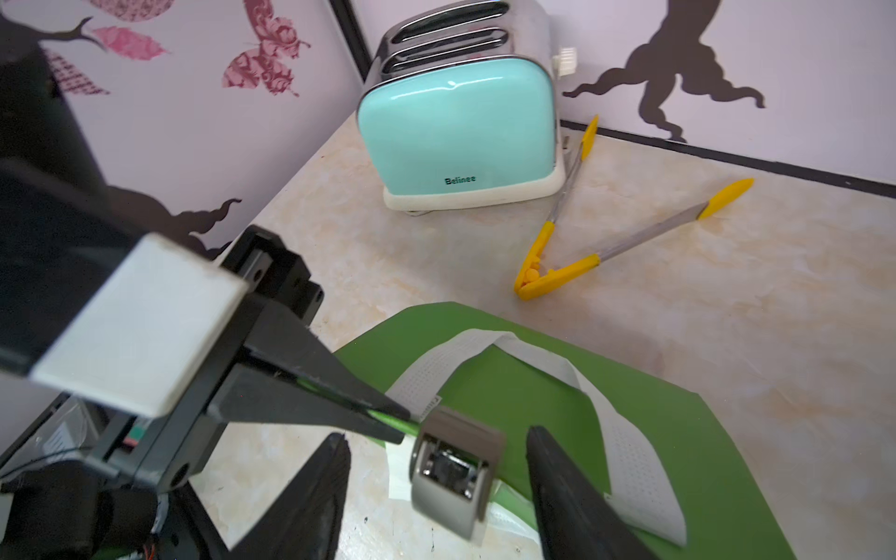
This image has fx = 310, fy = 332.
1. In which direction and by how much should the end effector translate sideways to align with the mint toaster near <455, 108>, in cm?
1.7 to the right
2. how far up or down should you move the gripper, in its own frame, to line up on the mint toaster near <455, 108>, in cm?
8.3 up
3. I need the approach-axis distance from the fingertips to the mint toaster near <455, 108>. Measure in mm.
343
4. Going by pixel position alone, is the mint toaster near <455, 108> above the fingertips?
yes
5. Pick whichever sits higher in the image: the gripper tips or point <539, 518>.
the gripper tips
